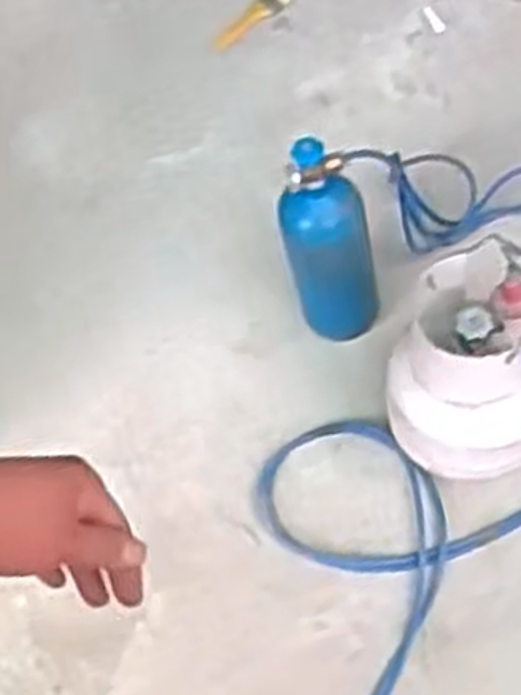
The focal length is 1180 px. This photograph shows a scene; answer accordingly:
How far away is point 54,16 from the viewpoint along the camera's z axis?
183.6 centimetres

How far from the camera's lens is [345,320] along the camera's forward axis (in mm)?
1500

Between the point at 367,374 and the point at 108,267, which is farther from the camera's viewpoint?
the point at 108,267

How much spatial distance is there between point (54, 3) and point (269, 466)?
2.707 feet

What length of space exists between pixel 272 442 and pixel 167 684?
1.040 ft

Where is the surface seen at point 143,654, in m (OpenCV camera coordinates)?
(-0.135, 0.360, 1.387)

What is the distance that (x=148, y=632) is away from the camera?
1395 mm

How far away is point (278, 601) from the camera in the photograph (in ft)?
4.58

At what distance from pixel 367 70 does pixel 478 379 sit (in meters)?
0.61

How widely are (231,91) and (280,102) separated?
7.3 centimetres

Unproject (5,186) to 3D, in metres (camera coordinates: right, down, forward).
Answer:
(-0.354, -0.223, 1.731)

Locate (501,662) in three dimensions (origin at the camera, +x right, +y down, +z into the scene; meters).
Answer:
(0.277, 0.364, 1.322)

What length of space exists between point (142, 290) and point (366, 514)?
43.9 cm

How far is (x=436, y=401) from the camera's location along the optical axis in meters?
1.31

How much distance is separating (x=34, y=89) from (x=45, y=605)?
0.78 meters

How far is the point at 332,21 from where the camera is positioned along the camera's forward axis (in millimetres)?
1794

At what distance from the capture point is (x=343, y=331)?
150.5cm

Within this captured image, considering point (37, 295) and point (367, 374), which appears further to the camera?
point (37, 295)

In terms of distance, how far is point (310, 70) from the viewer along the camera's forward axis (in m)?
1.79

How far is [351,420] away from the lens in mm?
1476
